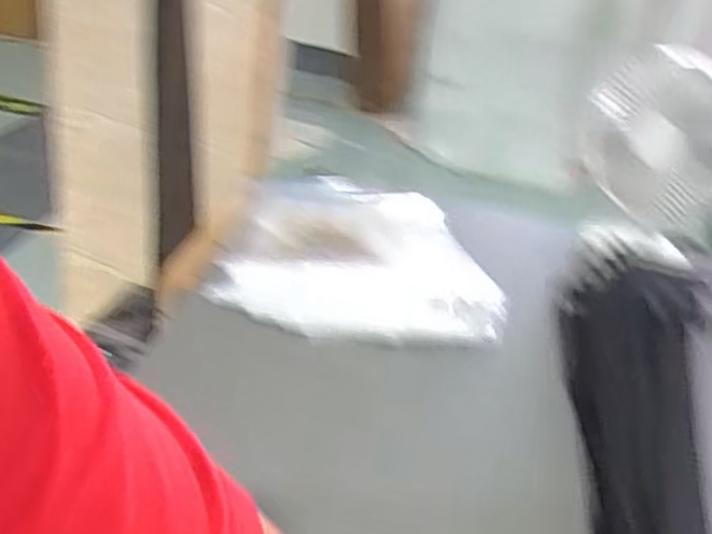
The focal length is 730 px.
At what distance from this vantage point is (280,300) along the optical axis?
72.5 cm

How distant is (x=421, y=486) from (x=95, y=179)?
2.239ft

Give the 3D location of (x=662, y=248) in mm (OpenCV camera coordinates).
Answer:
(382, -23, 910)

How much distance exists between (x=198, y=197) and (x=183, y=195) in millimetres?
40

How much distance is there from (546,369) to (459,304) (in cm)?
13.3

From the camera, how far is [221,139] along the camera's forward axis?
971 millimetres

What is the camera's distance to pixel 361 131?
2.730 m

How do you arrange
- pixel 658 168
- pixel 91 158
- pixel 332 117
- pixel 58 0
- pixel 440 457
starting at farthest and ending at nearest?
pixel 332 117 > pixel 91 158 > pixel 58 0 > pixel 658 168 > pixel 440 457

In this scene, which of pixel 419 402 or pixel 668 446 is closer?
pixel 668 446

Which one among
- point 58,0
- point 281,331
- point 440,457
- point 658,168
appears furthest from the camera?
point 58,0

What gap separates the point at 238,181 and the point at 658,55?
1.743 feet

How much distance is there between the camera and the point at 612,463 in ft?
1.942

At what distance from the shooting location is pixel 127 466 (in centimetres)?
23.9

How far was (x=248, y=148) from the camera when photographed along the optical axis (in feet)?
3.154

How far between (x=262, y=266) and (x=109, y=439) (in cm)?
54.3

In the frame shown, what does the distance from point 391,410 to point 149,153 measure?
0.568 meters

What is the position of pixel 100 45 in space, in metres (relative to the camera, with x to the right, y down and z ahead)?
(-0.334, -0.290, 0.957)

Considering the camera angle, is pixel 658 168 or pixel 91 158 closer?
pixel 658 168

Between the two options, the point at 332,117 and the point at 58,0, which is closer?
the point at 58,0

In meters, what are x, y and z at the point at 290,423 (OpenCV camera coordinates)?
(-0.058, 0.138, 0.645)

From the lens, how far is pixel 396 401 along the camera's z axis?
0.661 metres

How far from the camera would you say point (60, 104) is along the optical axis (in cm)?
101.8

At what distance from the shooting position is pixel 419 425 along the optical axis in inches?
25.47
